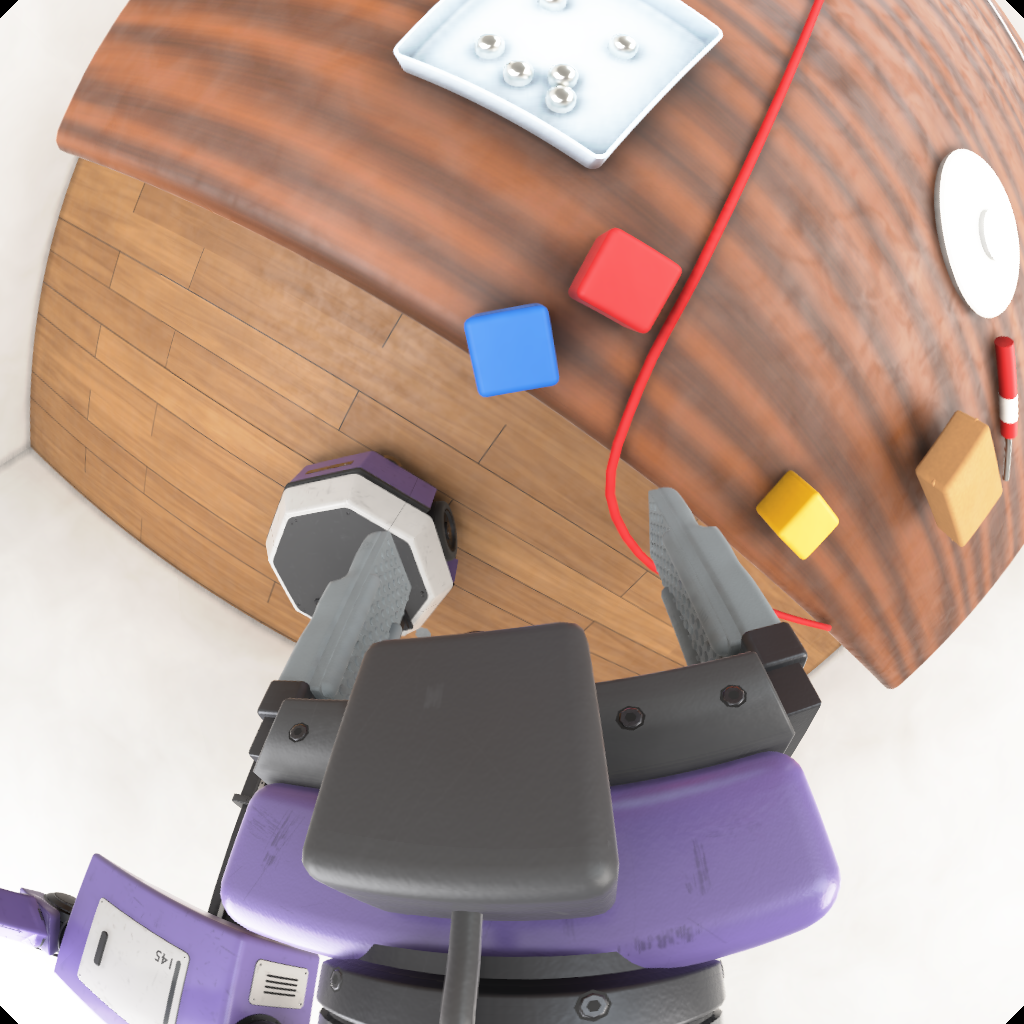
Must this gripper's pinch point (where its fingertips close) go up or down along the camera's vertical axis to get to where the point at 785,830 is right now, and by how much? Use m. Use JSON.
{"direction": "down", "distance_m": 0.031}

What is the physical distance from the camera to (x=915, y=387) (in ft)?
0.900

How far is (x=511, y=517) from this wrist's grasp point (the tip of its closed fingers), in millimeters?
1048

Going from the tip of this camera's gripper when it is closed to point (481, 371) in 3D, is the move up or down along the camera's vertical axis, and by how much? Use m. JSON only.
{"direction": "up", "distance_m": 0.094}

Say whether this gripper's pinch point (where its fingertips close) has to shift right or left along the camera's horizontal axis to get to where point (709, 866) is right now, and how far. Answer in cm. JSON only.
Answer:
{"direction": "right", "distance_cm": 2.1}

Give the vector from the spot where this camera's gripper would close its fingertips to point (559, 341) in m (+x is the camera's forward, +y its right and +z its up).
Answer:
(0.121, 0.029, 0.129)

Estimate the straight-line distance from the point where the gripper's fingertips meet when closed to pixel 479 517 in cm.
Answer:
105.3

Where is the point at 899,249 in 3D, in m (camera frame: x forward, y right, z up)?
(0.213, 0.340, 0.230)

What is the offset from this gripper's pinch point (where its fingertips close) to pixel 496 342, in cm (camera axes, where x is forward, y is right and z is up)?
(7.6, -1.3, 10.9)

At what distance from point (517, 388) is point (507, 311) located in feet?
0.153

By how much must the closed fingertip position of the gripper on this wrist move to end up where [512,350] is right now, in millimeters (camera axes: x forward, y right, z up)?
(78, -3, 105)

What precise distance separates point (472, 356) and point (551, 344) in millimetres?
47

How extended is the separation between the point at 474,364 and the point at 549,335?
0.047 metres

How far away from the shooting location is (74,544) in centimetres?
103.1

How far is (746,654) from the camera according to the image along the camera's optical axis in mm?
66

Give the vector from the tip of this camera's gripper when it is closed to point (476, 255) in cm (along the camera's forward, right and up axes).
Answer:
(9.2, -2.7, 18.2)

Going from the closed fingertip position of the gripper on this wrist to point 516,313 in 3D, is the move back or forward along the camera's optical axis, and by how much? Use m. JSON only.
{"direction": "forward", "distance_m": 0.068}

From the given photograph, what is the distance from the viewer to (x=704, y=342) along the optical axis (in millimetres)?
275

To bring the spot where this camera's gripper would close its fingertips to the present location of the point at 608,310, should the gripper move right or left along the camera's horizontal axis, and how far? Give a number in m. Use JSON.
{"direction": "right", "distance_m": 0.052}

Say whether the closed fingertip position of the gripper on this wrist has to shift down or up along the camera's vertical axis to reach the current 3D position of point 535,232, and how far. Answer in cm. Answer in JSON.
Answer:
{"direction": "up", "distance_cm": 19.6}
